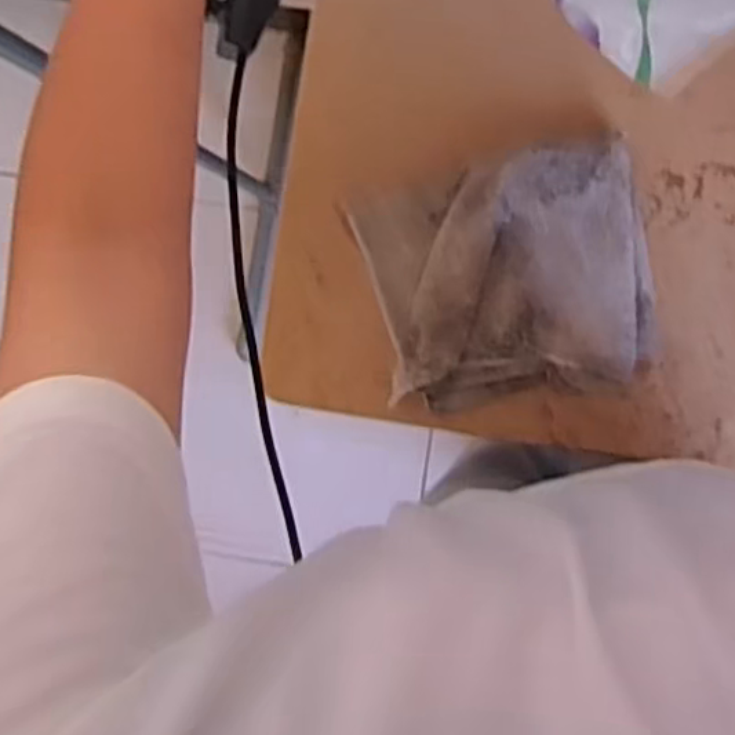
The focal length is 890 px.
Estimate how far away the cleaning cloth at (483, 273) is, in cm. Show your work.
Endpoints: (380, 305), (648, 253)
True size ≈ 22.1 cm
Apparent size = √((648 − 380)² + (305 − 253)²) = 273 px
Distance = focal length × true size / apparent size = 890 × 22.1 / 273 = 72.0 cm
